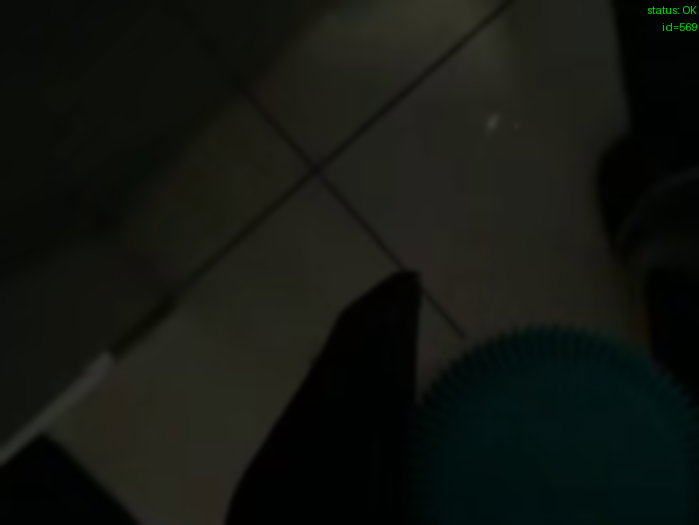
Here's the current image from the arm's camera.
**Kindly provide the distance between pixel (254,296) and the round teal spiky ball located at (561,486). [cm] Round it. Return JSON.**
{"estimate_cm": 61}

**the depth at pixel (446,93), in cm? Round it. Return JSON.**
{"estimate_cm": 61}

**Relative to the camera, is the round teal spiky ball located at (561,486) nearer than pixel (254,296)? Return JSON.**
{"estimate": true}

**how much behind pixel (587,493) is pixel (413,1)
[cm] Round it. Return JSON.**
{"estimate_cm": 52}

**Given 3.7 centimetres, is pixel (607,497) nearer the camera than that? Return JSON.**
{"estimate": false}

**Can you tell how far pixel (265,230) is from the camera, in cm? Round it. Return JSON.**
{"estimate_cm": 66}

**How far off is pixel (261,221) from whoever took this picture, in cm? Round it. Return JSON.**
{"estimate_cm": 66}

